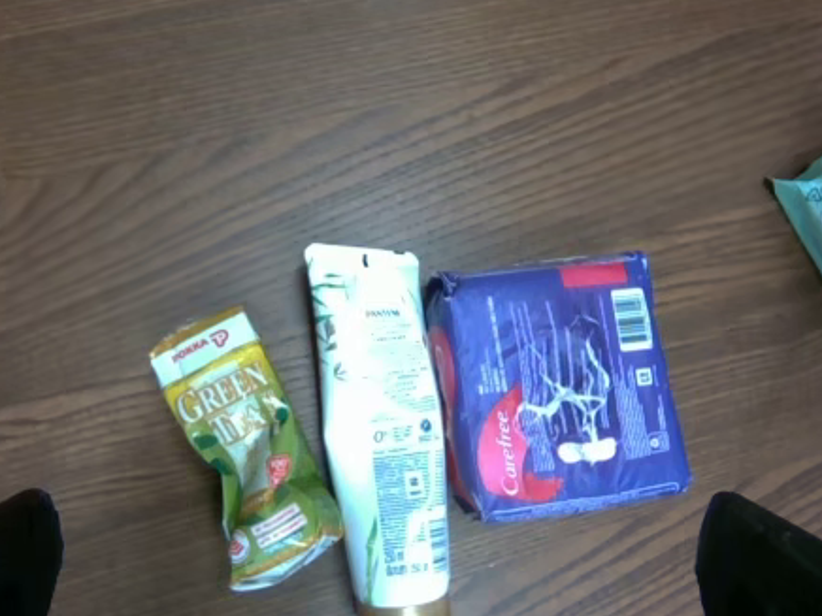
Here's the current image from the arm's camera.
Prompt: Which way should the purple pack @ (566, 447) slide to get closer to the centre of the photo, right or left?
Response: Left.

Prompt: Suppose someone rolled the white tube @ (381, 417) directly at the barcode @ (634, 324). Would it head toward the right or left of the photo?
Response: Right.

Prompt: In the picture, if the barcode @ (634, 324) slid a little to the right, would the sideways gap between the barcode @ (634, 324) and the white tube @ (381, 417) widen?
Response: Yes.

